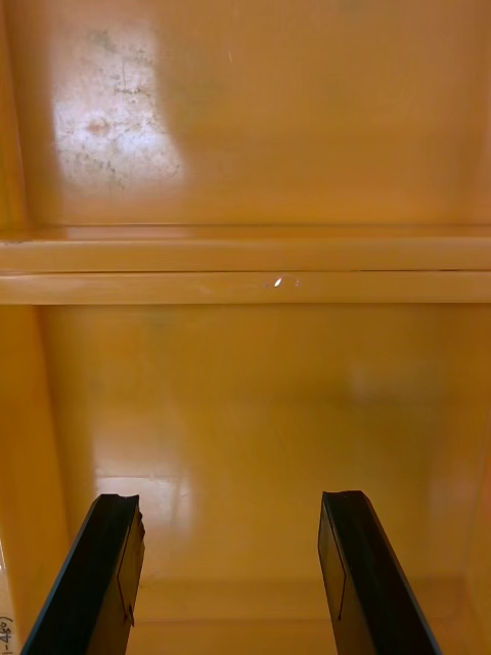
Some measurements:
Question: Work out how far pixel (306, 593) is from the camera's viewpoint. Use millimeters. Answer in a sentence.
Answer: It's roughly 310 millimeters from the lens.

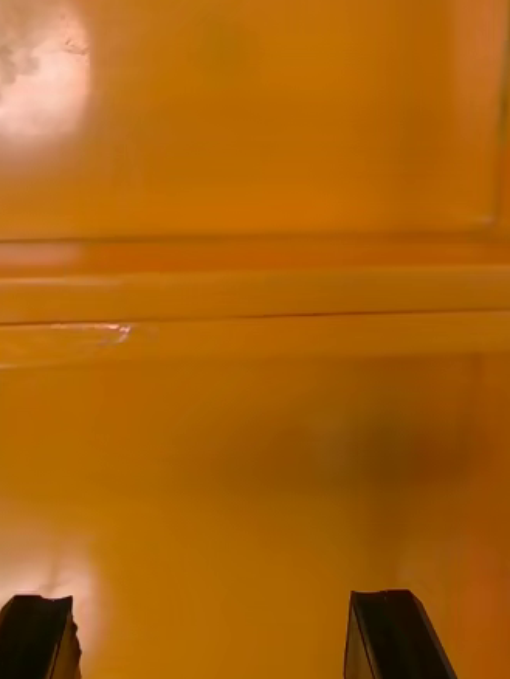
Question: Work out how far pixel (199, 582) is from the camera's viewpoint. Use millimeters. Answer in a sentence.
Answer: It's roughly 293 millimeters from the lens.

